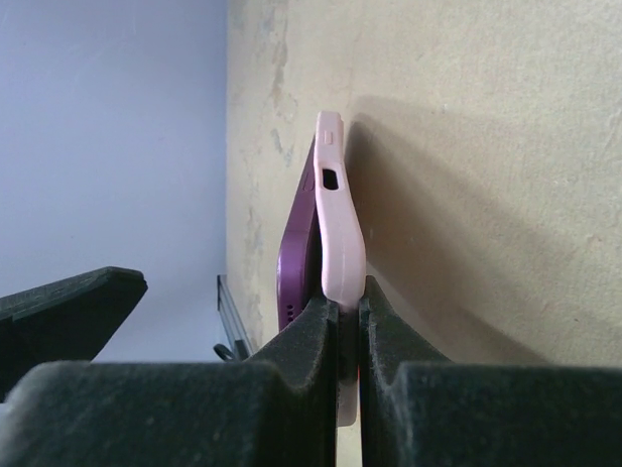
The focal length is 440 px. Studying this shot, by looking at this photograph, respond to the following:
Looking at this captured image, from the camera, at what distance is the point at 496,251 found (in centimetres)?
13.8

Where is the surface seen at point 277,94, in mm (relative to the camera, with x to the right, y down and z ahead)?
(-27, -119, 381)

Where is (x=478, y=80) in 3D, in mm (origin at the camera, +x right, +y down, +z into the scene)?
(56, -52, 143)

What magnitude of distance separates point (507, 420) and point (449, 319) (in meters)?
0.140

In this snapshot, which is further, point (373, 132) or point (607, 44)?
point (373, 132)

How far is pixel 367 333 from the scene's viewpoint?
0.094 m

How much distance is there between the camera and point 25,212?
64.0 cm

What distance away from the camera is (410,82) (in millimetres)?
182

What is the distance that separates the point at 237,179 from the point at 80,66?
25.7 centimetres

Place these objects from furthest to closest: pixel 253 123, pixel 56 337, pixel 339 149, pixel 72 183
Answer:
pixel 72 183 > pixel 253 123 > pixel 339 149 > pixel 56 337

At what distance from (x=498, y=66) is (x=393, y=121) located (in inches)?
2.64

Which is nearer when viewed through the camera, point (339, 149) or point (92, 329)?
point (92, 329)

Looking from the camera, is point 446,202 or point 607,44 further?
point 446,202

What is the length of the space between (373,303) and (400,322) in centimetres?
1.6

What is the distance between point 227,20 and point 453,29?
21.67 inches

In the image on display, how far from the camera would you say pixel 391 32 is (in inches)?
7.74

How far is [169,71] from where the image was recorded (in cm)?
63.9

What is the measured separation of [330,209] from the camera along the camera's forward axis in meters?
0.132

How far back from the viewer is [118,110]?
2.084 feet

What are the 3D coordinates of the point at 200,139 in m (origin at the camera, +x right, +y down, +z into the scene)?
(-0.163, -0.140, 0.676)

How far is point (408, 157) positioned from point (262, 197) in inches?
11.13

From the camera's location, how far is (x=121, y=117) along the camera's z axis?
2.097 feet

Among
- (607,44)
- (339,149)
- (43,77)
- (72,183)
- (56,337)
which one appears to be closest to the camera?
(607,44)
